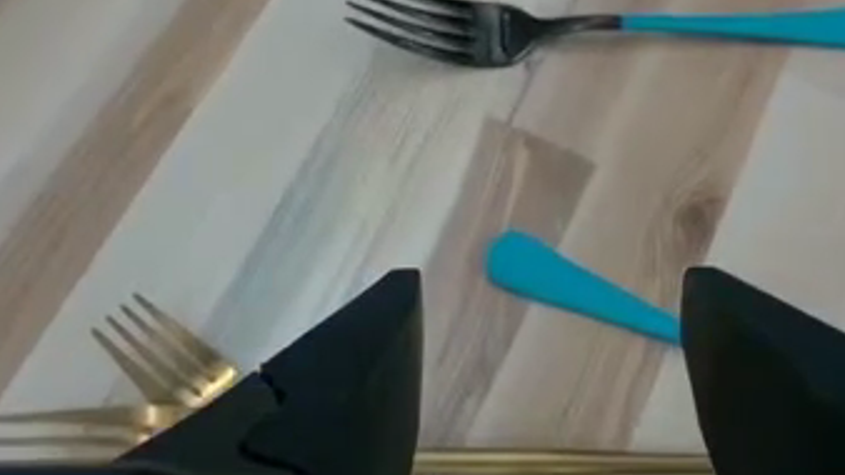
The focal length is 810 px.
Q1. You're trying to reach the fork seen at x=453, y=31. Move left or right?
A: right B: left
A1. B

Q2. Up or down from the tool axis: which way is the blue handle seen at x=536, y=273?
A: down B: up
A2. A

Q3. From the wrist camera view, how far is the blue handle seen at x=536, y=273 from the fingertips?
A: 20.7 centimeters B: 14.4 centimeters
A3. B

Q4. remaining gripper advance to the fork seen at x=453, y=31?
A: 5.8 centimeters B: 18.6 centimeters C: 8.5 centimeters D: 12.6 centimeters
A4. B

